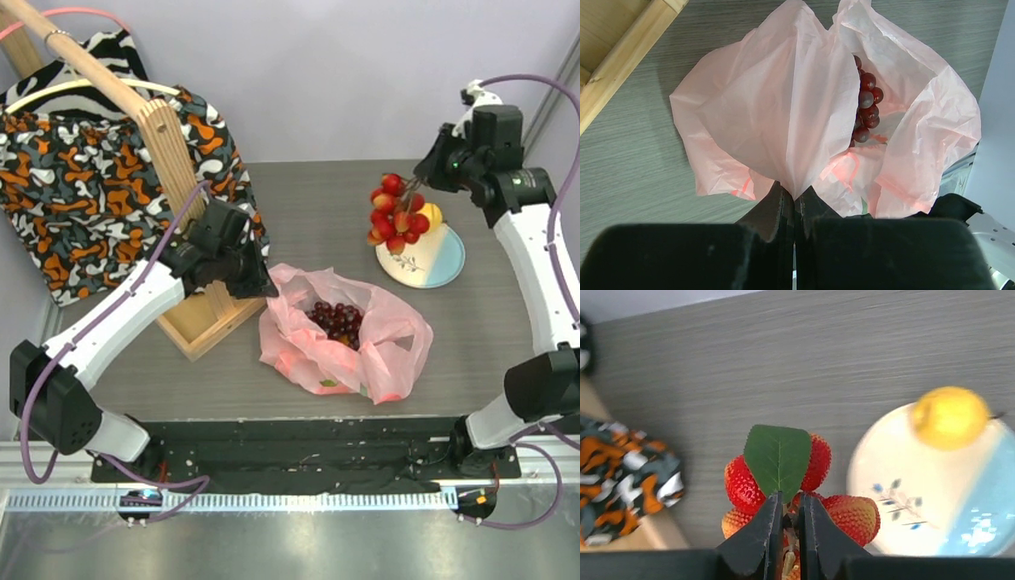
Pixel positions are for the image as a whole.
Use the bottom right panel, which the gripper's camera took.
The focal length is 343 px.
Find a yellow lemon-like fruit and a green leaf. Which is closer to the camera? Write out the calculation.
Yellow lemon-like fruit: at (949, 416), depth ≈ 35.4 cm
Green leaf: at (777, 458), depth ≈ 19.6 cm
Compare the depths: 19.6 < 35.4
Closer: green leaf
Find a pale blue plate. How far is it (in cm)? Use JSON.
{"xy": [957, 506], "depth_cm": 40.4}
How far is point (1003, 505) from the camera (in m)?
0.389
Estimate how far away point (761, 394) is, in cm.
52.2
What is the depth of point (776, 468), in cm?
19.1
